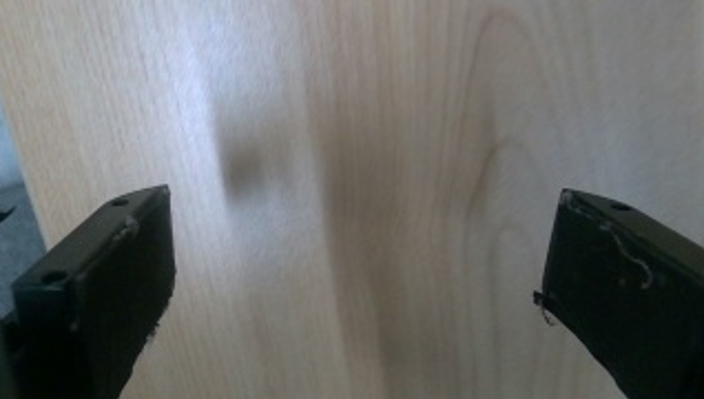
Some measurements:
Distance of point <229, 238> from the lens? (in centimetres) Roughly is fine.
13cm

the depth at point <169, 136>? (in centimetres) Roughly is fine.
12cm

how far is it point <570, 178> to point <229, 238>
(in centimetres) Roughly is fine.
9cm

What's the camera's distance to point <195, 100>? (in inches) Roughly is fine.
5in

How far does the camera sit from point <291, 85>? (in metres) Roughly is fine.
0.12m

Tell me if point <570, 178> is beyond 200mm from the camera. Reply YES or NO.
NO

